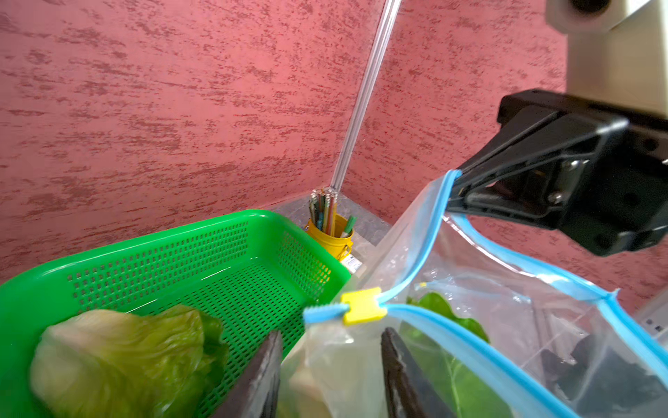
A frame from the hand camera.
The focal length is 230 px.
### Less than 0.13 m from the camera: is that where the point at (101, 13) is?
no

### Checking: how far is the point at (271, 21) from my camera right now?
0.454 m

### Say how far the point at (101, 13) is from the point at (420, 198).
0.419 m

